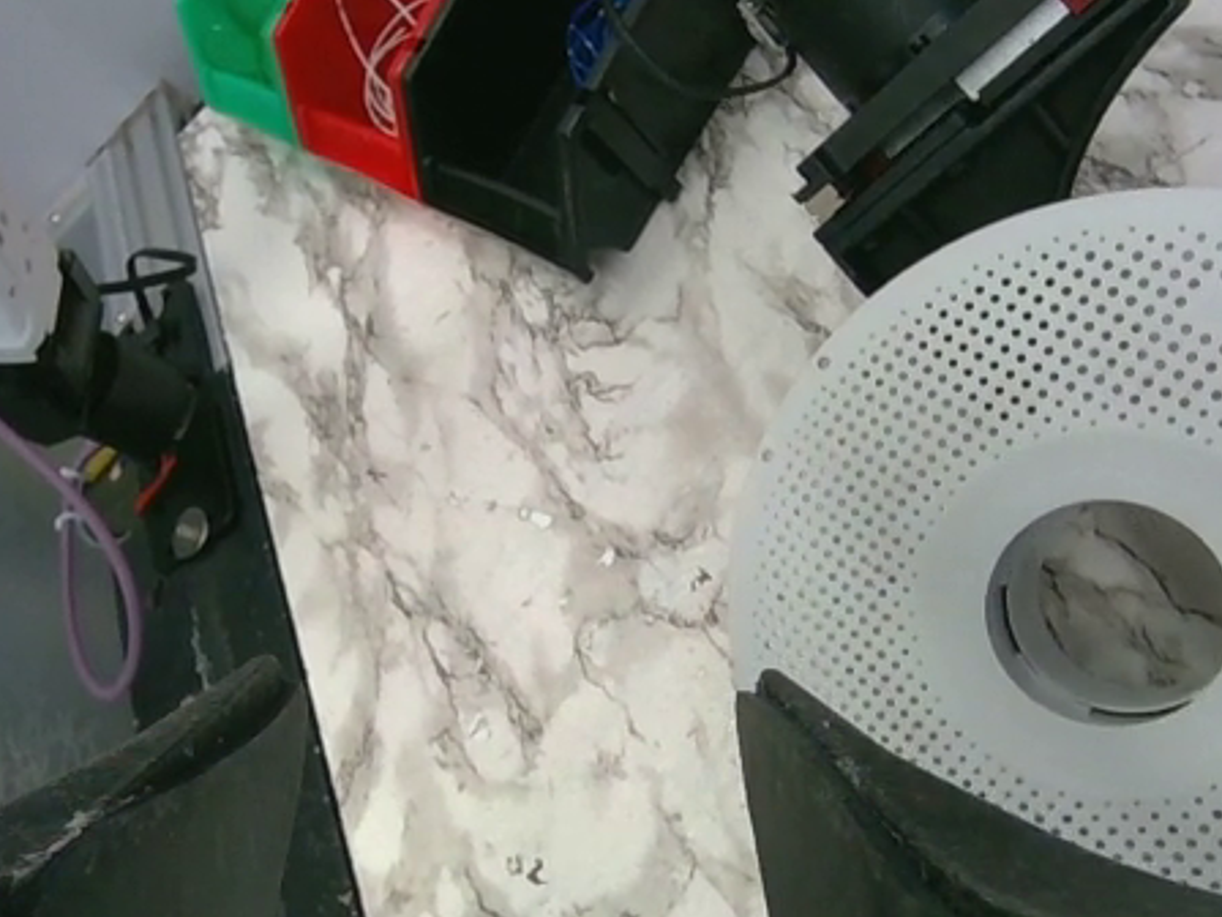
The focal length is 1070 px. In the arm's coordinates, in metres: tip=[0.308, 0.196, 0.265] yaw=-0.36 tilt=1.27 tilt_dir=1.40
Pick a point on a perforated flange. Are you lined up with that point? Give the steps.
Perforated flange: pixel (1043, 391)
Going straight down, the gripper lands at: (960, 834)
Gap right in the picture ~ 0.063 m
Gap up in the picture ~ 0.082 m
Picture right, in the arm's axes = (cos(yaw), sin(yaw)) = (cos(-0.36), sin(-0.36)) = (0.936, -0.352)
Picture up, in the arm's axes = (-sin(yaw), cos(yaw)) = (0.352, 0.936)
Move = gap right * picture right + gap up * picture up = 0.063 * (0.936, -0.352) + 0.082 * (0.352, 0.936) = (0.088, 0.055) m
New position = tip + move = (0.308, 0.196) + (0.088, 0.055) = (0.396, 0.251) m
Length of the move = sqrt(0.088**2 + 0.055**2) = 0.104 m
Lined up (within 0.02 m)? 0.104 >= 0.02, so no
